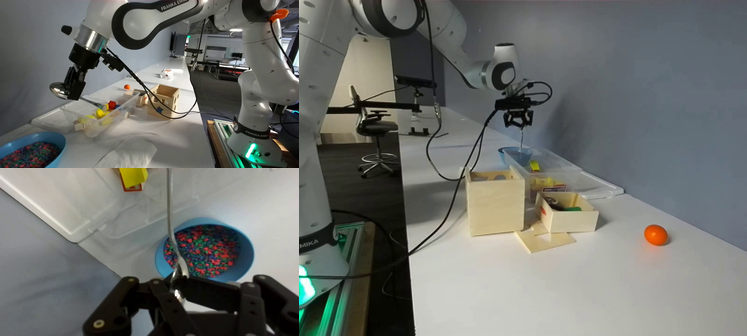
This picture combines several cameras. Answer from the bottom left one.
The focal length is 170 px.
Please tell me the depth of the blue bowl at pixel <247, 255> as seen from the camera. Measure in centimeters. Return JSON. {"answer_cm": 31.3}
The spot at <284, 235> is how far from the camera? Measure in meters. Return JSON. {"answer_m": 0.332}
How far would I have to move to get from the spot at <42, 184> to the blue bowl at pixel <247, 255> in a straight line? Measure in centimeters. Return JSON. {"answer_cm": 40.1}
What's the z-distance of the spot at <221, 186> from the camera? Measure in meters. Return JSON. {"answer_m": 0.285}
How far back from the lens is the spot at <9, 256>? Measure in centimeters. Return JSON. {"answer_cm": 27.2}
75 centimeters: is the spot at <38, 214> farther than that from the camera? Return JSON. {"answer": false}
